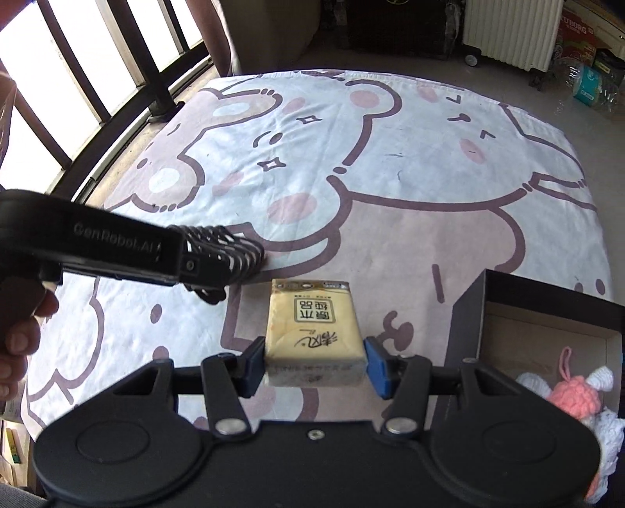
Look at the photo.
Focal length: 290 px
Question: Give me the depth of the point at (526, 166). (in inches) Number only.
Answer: 11.5

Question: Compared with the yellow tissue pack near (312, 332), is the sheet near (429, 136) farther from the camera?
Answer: yes

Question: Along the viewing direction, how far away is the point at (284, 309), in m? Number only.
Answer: 0.145

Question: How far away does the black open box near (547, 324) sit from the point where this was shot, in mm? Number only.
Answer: 197

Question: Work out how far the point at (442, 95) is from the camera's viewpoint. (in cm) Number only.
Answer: 36.3

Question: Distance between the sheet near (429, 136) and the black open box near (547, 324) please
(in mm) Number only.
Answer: 262

